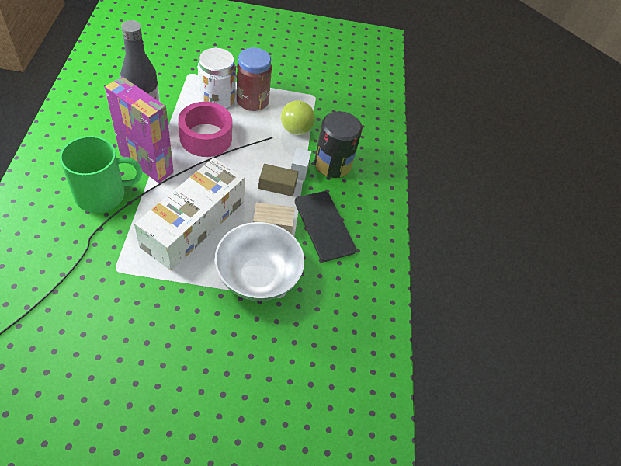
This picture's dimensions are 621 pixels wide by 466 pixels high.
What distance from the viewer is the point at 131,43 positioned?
87.6 cm

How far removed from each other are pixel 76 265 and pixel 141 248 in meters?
0.10

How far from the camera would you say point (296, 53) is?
1.25 meters

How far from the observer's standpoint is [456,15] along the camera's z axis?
8.807 ft

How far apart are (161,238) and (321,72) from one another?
23.25 inches

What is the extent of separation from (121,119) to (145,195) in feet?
0.45

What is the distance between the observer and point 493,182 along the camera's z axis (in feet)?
6.78

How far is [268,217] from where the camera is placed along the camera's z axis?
0.93m

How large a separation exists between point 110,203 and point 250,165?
0.26 m

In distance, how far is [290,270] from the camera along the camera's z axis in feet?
2.94

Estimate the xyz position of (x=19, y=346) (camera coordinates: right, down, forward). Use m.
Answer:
(-0.421, 0.164, 0.785)

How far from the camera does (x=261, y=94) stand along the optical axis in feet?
3.56

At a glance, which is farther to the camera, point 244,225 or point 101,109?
point 101,109

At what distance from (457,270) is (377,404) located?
1089 millimetres

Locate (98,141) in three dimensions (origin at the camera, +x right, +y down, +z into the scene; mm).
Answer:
(-352, -152, 903)

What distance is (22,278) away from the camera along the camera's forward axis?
2.774 ft

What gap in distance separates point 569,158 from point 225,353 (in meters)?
1.88

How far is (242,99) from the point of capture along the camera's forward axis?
1096 millimetres

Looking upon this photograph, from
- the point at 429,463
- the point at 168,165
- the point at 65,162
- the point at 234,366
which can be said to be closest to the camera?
the point at 234,366

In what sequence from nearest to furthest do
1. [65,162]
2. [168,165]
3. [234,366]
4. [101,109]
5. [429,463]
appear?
[234,366], [65,162], [168,165], [101,109], [429,463]

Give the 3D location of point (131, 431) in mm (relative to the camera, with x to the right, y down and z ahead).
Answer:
(-244, 270, 739)

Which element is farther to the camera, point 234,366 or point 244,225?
point 244,225
